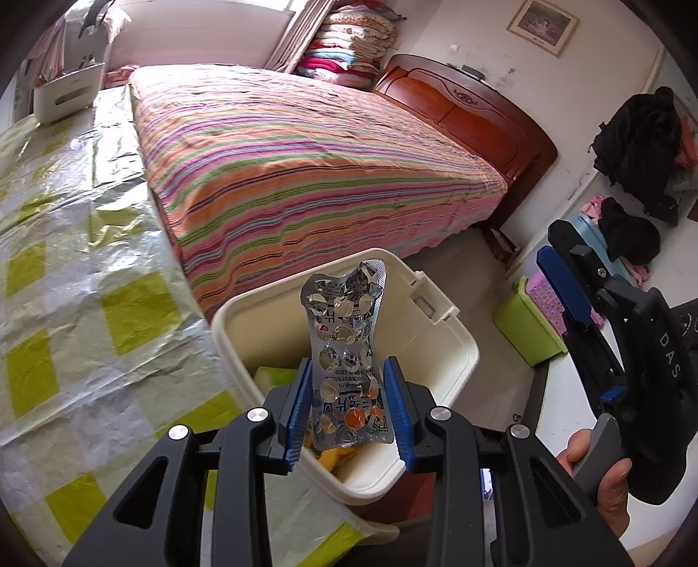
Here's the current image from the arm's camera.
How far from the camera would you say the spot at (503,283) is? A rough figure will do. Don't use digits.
one hundred thirty-four centimetres
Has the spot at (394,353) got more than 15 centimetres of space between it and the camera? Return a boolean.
true
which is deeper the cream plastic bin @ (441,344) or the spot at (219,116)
the spot at (219,116)
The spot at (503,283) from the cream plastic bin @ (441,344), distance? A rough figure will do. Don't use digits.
one hundred thirty-two centimetres
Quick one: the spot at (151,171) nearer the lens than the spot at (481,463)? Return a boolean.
false
